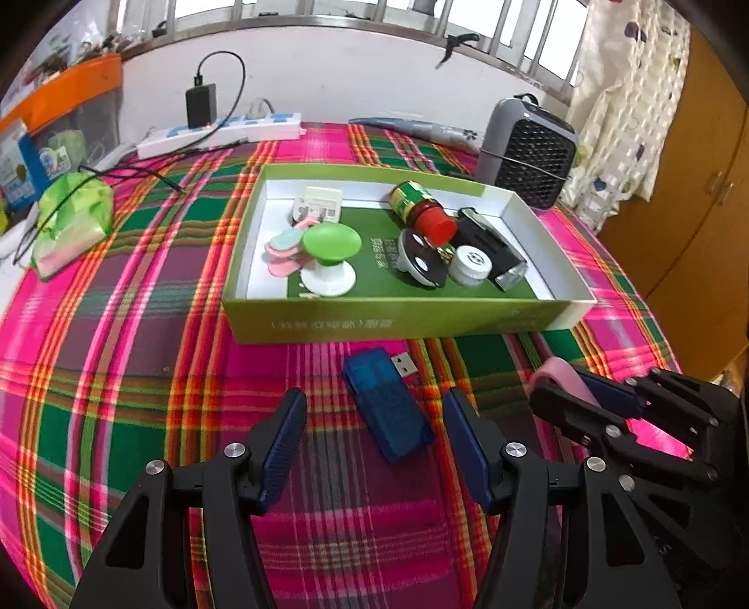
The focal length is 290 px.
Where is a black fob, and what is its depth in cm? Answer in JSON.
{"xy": [421, 257], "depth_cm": 17.4}
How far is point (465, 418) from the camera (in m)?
0.092
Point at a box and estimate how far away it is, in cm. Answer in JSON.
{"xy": [398, 321], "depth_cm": 14.2}
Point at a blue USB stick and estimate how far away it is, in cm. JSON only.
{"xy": [385, 405], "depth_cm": 12.1}
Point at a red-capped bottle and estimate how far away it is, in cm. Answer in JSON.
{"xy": [424, 213], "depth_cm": 19.7}
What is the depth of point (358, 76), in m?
0.426
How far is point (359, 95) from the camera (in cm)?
46.2
